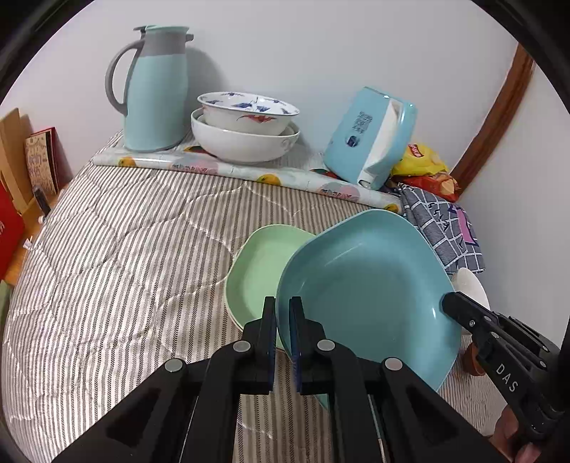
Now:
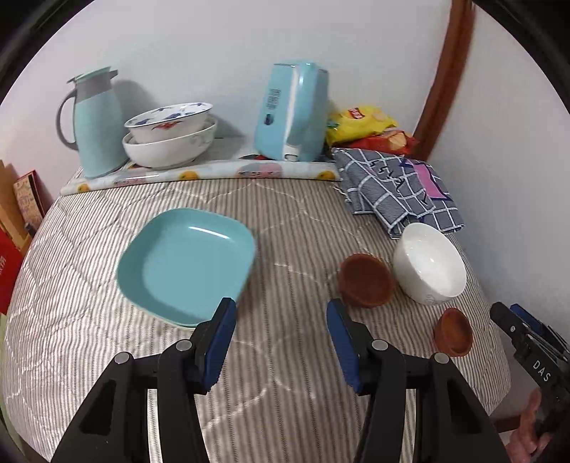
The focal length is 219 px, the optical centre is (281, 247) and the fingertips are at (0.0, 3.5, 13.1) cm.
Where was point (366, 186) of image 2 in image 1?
[428, 228]
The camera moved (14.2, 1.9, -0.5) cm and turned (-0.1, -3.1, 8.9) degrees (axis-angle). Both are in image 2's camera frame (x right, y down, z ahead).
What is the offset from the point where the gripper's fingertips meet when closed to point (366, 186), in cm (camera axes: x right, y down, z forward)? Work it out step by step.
Same point in image 1: (428, 228)
Lens distortion: too large to triangulate
Depth: about 32.0 cm
Right of the camera: about 13.4 cm
Down from the camera: about -9.7 cm
From the fingertips = (right, down, depth) - fingertips = (13.4, -9.7, 32.0) - (0.0, 3.5, 13.1) = (13.4, -13.2, 18.9) cm
Would closing now pinch that exact spot? no
